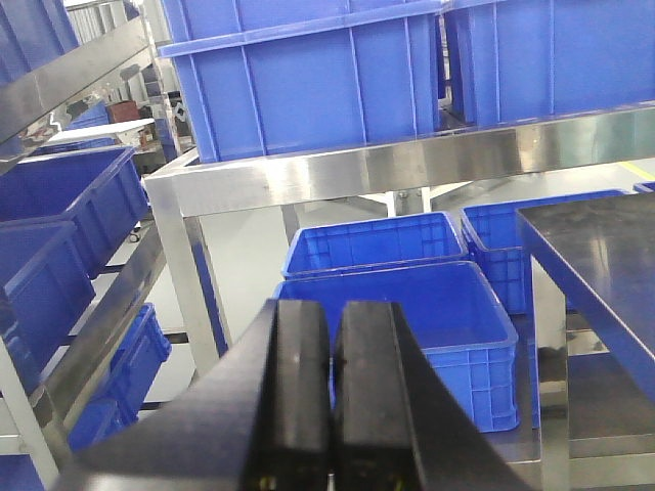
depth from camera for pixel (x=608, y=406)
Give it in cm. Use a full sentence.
From the lens, pixel (x=608, y=406) is about 82.6 cm away.
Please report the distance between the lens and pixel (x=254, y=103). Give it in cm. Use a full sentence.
Seen from the camera, pixel (x=254, y=103) lies at a depth of 64.7 cm.
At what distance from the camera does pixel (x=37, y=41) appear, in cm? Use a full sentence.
Measured from the camera, pixel (x=37, y=41) is 104.6 cm away.
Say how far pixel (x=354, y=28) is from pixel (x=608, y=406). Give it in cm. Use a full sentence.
Pixel (x=354, y=28) and pixel (x=608, y=406) are 71.8 cm apart.
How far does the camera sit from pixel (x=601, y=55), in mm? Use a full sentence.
Along the camera's viewing axis, pixel (x=601, y=55) is 616 mm out.
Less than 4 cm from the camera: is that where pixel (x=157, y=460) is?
No
